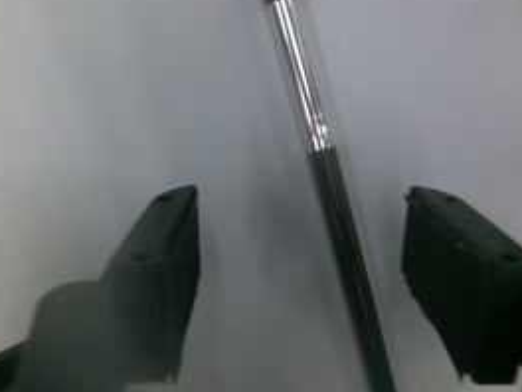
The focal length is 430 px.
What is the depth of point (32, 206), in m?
0.132
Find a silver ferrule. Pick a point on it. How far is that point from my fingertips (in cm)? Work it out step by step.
Where the fingertips would meet: at (298, 216), depth ≈ 11.2 cm
Silver ferrule: at (281, 8), depth ≈ 11.7 cm
Forward = object depth - fingertip depth = 11.7 - 11.2 = 0.5 cm
Right of the fingertips ≈ -0.4 cm
Down from the fingertips ≈ -5.6 cm
Distance = sqrt(forward^2 + right^2 + down^2) = sqrt(0.5^2 + (-0.4)^2 + (-5.6)^2) = 5.6 cm
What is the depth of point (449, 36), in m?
0.114
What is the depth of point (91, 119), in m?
0.126
